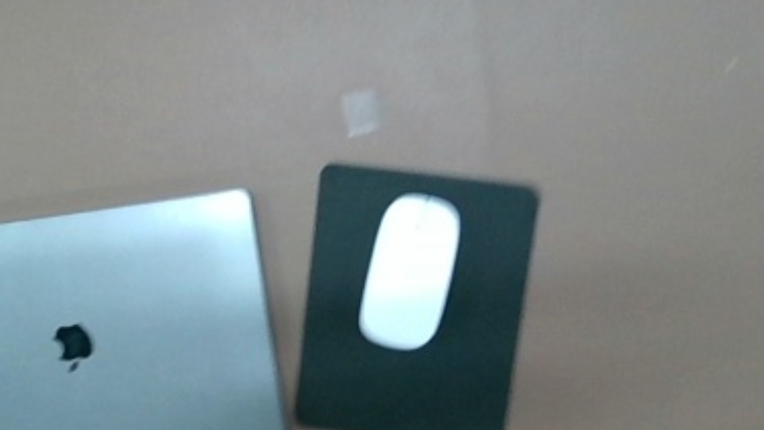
Please state which is bigger in real life, the mouse or the laptop. The laptop
To reach the mouse, which way would the laptop need to slide across the image, right or left? Right
Which way in the image, up or down, should the robot move the laptop to put it at the mouse? Up
